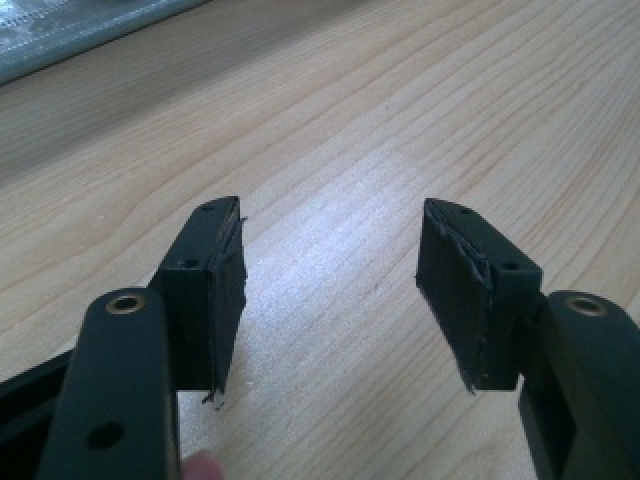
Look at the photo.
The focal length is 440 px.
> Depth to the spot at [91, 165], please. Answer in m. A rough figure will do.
approximately 0.15 metres
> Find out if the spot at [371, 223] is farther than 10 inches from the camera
no
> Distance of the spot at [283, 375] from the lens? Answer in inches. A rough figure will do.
approximately 5 inches
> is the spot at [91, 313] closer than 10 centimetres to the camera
yes
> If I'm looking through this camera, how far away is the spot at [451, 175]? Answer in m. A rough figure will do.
approximately 0.17 metres
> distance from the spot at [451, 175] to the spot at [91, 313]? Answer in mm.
approximately 140 millimetres
